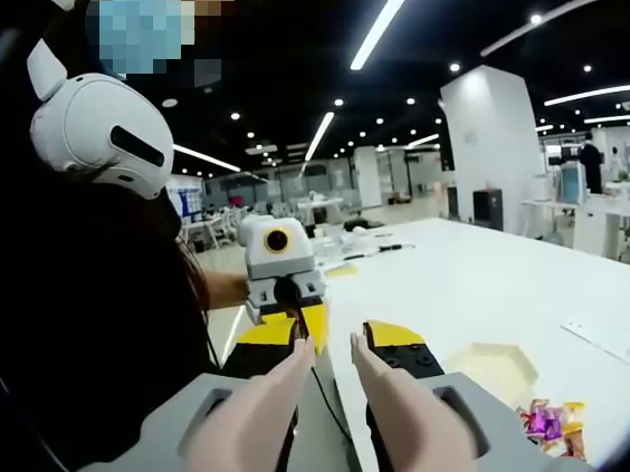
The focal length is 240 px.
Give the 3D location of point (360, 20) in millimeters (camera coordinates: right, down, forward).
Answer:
(419, -2149, 1597)

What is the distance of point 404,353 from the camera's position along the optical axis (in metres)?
0.079

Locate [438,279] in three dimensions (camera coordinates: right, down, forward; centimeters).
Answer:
(46.7, 17.3, 80.6)

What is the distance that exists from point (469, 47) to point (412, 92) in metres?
1.534

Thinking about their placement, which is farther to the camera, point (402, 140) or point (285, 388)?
point (402, 140)

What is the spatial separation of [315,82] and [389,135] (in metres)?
2.753

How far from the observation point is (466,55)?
6.232ft

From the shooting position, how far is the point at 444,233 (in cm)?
138.1

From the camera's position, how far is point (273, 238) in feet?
0.830

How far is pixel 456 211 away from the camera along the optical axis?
3302mm

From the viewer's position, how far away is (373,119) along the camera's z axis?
4.711m

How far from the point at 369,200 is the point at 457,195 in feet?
7.901

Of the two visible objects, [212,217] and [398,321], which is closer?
[398,321]

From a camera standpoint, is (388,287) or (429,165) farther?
(429,165)

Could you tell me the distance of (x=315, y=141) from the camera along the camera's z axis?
5.209 metres

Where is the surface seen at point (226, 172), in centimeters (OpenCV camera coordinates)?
(-229.5, -159.7, 562.1)

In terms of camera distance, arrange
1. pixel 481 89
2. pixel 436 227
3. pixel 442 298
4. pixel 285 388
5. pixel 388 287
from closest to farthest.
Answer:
1. pixel 285 388
2. pixel 442 298
3. pixel 388 287
4. pixel 436 227
5. pixel 481 89

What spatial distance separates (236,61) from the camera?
7.224 feet

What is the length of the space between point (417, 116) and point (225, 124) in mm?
4016

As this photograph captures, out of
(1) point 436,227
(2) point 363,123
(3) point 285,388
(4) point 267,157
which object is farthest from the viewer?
(4) point 267,157

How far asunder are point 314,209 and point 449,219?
3158 mm

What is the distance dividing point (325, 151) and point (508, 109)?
425.1 cm

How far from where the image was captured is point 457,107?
8.774ft
